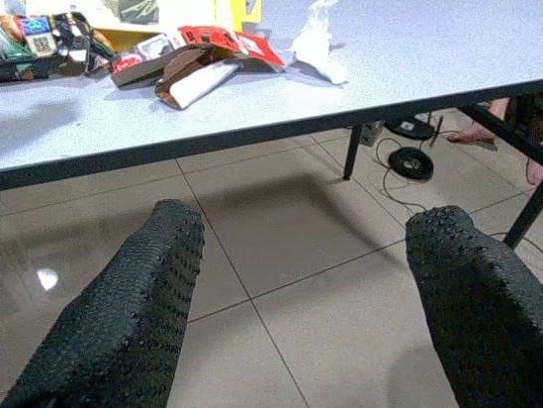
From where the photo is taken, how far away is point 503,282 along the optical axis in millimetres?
68

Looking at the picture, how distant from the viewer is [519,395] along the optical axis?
6.3 cm

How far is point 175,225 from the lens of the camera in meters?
0.088

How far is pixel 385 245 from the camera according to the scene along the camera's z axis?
44.88 inches

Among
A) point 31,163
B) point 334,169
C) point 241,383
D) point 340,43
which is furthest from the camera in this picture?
point 334,169

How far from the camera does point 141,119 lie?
0.302 meters

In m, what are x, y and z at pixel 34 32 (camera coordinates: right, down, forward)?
(-0.190, -0.137, 0.321)

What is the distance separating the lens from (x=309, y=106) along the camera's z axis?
1.098ft

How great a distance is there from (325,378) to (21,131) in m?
0.776

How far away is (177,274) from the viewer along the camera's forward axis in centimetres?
8.2

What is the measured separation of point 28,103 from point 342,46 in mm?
307

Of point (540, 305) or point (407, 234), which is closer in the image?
point (540, 305)

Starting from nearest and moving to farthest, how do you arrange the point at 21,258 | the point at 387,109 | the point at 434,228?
the point at 434,228
the point at 387,109
the point at 21,258

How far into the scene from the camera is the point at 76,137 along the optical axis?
0.280 m

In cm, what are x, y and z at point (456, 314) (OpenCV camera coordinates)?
(3.6, 2.2, 8.0)

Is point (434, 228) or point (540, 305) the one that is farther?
point (434, 228)

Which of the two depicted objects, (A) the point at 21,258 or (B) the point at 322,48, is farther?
(A) the point at 21,258

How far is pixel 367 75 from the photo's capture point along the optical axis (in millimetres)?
383

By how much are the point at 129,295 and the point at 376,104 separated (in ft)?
1.046

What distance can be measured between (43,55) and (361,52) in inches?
11.83

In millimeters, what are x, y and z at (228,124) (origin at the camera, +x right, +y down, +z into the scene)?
(-32, -61, 306)

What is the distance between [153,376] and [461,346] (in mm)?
57

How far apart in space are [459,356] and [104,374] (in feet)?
0.208
